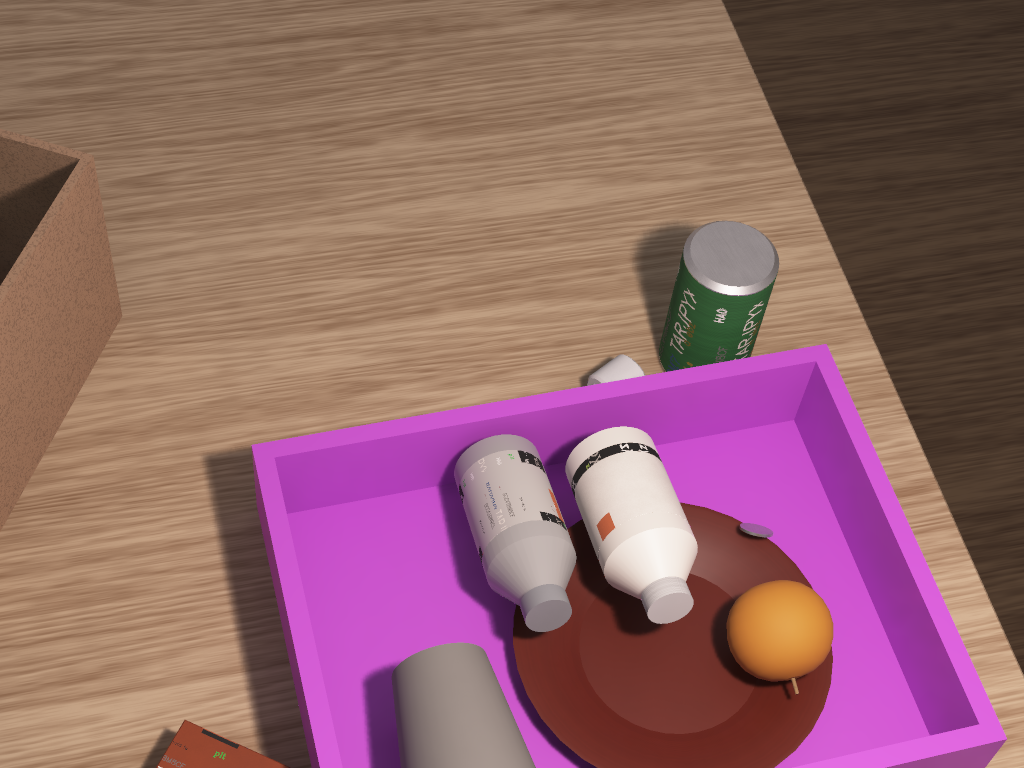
Question: What's the spatial distance between the can at (718, 296) and the coin at (756, 530), in inches? No need to be exact.
Answer: 6

Question: Judging by depth only, is the bottle at (518, 527) nearer to the viewer than the spot at pixel (211, 344)?
Answer: yes

Question: Is the plate at (668, 671) more than 20in from where the picture was taken?
Answer: yes

Question: What's the distance to the spot at pixel (254, 762) from the camera position, in inches? No need to be exact.
Answer: 40

Question: From this vantage point, how far off is the coin at (756, 530), in inches? No need to be exact.
Answer: 44

Question: From where this photo was taken, how far away is the can at (718, 296), in inches? No need to be exact.
Answer: 45

Question: Of the spot at pixel (699, 212) and the spot at pixel (865, 518), is the latter farther from the camera?
Answer: no

Question: At what distance from the camera does the spot at pixel (696, 327) appear, in inches? No need to be exact.
Answer: 46

